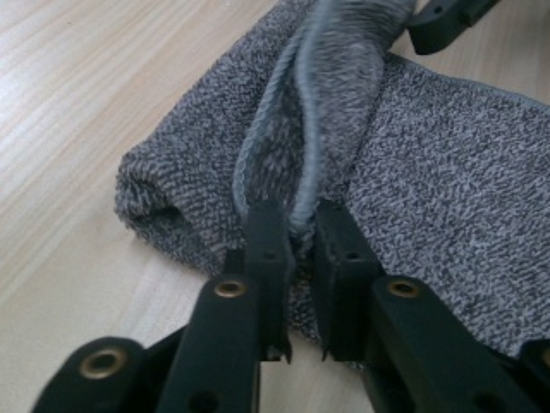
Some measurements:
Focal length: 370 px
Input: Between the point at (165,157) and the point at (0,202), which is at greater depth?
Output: point at (0,202)
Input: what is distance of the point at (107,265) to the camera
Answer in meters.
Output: 0.131
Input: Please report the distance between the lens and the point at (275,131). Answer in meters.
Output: 0.120
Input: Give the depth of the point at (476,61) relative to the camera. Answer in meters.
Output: 0.207
